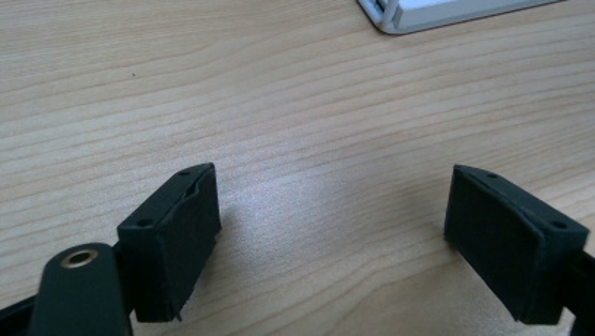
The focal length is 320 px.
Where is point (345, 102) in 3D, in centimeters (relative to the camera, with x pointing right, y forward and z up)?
(2.0, 13.0, 2.7)

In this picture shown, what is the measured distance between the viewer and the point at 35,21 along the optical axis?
155 mm

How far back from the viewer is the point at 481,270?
7.6cm

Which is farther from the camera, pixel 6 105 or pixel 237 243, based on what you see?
pixel 6 105

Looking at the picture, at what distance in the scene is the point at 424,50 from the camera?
0.145 m

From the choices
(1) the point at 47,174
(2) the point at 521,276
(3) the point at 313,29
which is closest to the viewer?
(2) the point at 521,276

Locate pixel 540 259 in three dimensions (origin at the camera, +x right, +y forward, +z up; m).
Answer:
(0.046, 0.060, -0.017)

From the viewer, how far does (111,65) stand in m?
0.141

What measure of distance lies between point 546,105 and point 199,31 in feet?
0.514

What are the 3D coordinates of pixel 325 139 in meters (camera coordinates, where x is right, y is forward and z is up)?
(0.011, 0.122, 0.011)

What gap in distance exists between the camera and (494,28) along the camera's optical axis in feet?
0.498

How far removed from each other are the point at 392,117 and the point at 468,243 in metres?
0.061

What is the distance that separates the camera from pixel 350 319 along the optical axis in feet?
0.302

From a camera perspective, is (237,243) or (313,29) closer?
(237,243)

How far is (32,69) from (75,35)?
2.5cm

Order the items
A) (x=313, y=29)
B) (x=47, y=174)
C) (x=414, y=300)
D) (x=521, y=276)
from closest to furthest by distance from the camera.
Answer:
(x=521, y=276), (x=414, y=300), (x=47, y=174), (x=313, y=29)

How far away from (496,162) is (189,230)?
109 mm

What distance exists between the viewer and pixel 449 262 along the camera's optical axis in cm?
10.0

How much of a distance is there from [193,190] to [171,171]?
1.70 inches

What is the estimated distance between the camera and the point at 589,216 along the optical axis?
0.106m

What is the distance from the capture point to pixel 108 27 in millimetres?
153

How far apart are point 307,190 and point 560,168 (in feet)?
0.309
